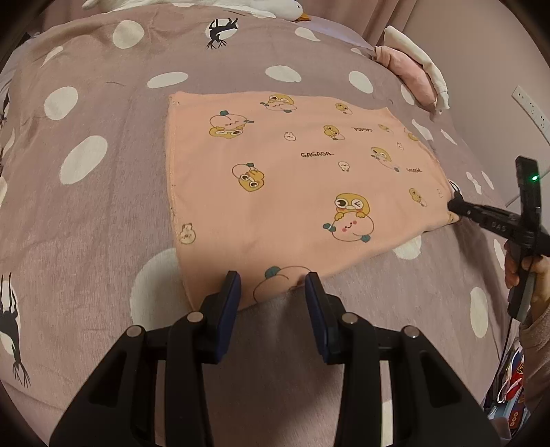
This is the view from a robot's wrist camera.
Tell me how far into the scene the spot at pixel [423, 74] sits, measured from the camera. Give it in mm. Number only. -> 361
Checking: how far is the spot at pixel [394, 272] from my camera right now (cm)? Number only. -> 15.3
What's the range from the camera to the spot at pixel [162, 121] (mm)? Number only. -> 189
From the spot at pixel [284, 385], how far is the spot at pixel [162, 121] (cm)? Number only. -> 26.2
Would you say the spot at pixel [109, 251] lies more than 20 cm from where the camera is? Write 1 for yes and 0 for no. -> 0
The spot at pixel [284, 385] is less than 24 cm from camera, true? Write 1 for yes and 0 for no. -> 1
